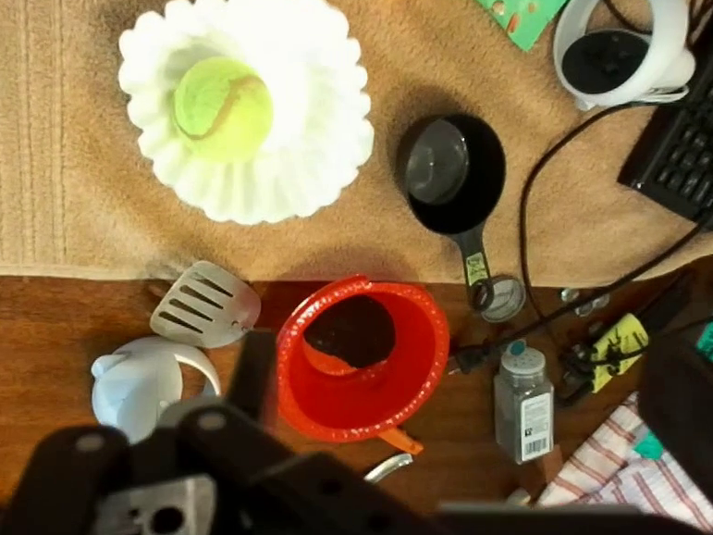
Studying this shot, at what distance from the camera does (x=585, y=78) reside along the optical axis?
1.709ft

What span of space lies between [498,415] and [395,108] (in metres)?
0.321

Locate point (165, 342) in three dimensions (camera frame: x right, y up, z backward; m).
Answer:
(-0.144, -0.056, -0.505)

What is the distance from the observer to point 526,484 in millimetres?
725

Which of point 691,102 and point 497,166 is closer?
point 497,166

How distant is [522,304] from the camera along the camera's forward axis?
2.003 ft

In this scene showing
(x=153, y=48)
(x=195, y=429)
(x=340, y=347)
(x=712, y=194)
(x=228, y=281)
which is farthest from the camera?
(x=712, y=194)

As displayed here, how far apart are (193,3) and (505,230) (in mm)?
308

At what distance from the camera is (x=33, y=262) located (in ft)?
1.511

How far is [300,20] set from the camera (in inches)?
16.05

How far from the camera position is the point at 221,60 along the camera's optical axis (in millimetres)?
428

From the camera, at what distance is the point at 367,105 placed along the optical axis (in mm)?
437

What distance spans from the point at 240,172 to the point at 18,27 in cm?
16.0

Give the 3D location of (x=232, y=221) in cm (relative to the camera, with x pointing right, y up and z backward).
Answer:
(-9.2, 3.4, -49.7)

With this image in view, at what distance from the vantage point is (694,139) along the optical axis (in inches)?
23.29

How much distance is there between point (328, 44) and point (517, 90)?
0.602 ft

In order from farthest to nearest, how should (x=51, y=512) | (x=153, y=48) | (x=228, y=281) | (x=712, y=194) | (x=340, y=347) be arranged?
(x=712, y=194), (x=340, y=347), (x=228, y=281), (x=153, y=48), (x=51, y=512)

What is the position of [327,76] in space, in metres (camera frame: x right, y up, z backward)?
(-0.019, 0.124, -0.442)

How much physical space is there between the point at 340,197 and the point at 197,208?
4.27 inches

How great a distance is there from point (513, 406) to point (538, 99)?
10.79 inches

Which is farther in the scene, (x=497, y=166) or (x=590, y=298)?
(x=590, y=298)

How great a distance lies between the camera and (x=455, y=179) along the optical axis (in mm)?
545

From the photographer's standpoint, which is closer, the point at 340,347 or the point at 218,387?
the point at 218,387
